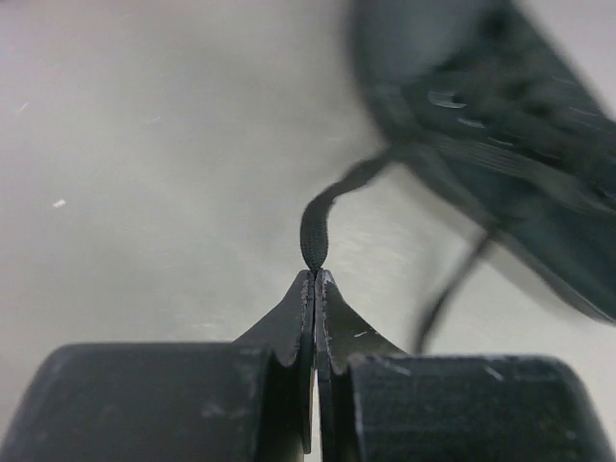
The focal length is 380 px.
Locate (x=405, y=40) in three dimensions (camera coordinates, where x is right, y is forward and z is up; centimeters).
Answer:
(4.2, 16.8, 8.6)

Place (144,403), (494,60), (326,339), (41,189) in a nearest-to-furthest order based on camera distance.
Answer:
(144,403), (326,339), (494,60), (41,189)

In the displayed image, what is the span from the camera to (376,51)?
0.174 m

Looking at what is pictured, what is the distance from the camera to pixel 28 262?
0.657ft

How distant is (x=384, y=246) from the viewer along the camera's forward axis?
0.217 m

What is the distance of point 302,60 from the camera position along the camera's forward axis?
0.202 m

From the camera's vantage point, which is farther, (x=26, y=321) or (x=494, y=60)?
(x=26, y=321)

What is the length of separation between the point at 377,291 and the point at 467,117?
105 mm

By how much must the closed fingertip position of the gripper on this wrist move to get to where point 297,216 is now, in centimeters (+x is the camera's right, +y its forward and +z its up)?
(-0.9, 6.2, 2.8)

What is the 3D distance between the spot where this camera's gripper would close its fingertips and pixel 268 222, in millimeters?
70

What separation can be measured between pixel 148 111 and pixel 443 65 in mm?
149

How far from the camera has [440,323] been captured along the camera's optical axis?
0.226 meters

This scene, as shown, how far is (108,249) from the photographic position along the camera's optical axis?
0.203 meters

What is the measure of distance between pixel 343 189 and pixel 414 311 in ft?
0.276

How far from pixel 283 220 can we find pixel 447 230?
0.095 metres

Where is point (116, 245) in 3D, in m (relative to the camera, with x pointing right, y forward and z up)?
(-0.107, 0.204, -0.008)

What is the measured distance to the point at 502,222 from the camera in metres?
0.192

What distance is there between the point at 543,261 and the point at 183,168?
198mm

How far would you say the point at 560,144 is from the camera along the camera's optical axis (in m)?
0.161

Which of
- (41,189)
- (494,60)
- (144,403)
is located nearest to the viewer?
(144,403)

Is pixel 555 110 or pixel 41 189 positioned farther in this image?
pixel 41 189

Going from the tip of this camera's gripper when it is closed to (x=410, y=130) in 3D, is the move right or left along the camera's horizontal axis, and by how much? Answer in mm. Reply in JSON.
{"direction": "right", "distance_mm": 47}

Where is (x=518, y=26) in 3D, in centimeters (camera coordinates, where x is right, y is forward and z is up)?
(8.9, 16.0, 8.8)

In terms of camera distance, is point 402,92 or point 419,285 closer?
point 402,92

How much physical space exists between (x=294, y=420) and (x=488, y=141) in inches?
6.31

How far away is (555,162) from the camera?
0.165m

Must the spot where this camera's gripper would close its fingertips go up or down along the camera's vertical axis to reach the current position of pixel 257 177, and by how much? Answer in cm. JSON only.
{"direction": "up", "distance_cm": 4.9}
